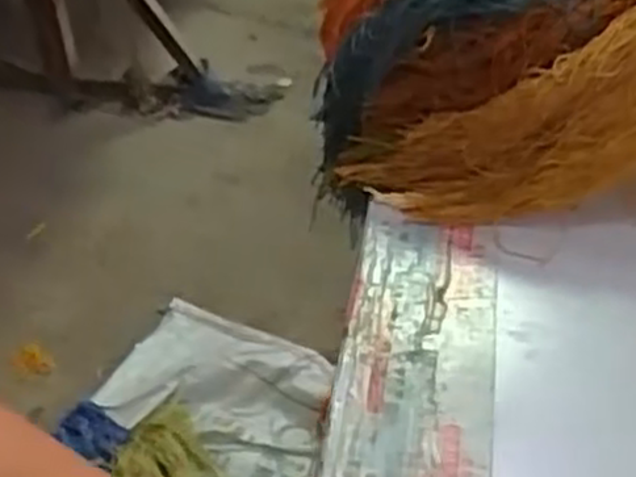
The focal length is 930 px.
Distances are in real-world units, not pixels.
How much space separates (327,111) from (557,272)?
0.184 m

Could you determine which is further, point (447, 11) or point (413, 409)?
point (447, 11)

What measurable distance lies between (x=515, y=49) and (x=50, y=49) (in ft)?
4.329

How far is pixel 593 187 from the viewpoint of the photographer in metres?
0.552

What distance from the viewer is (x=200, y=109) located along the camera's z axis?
1.706 metres

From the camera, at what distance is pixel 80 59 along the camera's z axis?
1896 millimetres

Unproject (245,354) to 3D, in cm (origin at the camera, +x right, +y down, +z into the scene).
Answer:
(-9.3, 15.4, 125.1)

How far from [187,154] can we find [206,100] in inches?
4.69

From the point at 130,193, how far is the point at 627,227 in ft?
3.711

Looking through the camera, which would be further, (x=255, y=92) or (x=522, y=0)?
(x=255, y=92)

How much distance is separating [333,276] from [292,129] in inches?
15.78

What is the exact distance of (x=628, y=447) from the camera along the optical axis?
0.434 m

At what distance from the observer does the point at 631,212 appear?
0.560 m

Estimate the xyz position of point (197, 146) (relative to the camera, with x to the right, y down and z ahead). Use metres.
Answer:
(-0.202, -0.157, 1.674)

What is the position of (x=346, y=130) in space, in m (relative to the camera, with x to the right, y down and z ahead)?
(0.020, -0.069, 0.611)

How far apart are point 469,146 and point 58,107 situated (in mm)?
1330

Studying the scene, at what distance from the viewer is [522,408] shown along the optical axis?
1.509 ft

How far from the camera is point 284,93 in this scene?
1.729 m

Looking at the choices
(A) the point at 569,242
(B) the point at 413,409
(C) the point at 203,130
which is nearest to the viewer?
(B) the point at 413,409

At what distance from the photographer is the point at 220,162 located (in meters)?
1.581

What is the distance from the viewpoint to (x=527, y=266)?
1.791 ft

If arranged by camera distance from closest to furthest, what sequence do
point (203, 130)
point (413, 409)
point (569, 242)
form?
1. point (413, 409)
2. point (569, 242)
3. point (203, 130)

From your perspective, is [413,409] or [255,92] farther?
[255,92]
